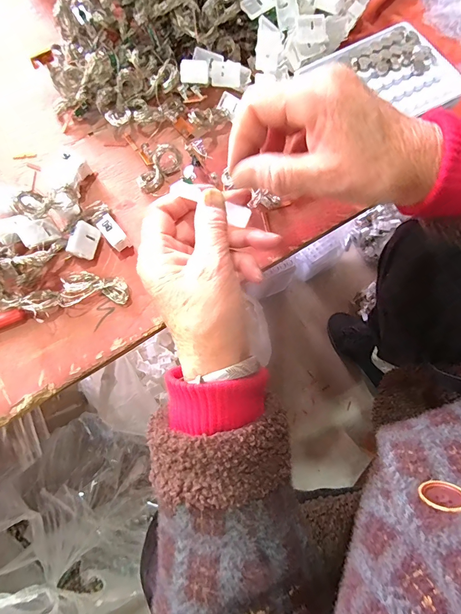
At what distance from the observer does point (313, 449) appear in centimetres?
73.5

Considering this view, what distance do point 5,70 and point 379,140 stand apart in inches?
14.61

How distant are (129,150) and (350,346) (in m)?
0.61

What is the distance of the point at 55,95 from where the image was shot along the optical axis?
326 mm

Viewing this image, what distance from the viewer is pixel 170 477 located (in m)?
0.20

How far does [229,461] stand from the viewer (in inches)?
7.34

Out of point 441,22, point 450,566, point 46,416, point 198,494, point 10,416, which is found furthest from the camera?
point 46,416

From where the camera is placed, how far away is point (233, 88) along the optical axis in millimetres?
318

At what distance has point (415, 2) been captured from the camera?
37.1cm

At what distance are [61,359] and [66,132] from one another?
0.714 ft

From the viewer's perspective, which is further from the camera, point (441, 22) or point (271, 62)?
point (441, 22)

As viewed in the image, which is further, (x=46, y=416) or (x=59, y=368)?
(x=46, y=416)

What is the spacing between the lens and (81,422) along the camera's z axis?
686 mm

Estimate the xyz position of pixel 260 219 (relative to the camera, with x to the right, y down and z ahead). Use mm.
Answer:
(26, -77, 292)

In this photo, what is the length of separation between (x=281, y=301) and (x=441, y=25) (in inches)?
21.58

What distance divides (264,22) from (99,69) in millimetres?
152

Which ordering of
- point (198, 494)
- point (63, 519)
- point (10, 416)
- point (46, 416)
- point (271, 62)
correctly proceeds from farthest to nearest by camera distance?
point (63, 519)
point (46, 416)
point (271, 62)
point (10, 416)
point (198, 494)

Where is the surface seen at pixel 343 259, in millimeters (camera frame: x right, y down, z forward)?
(290, -123, 859)

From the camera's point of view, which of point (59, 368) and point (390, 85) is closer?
point (59, 368)

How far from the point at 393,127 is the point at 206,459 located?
211mm

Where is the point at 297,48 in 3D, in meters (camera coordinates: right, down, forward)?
(0.060, -0.232, 0.299)

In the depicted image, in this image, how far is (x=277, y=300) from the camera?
2.663 feet

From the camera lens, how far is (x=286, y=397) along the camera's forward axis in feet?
2.52
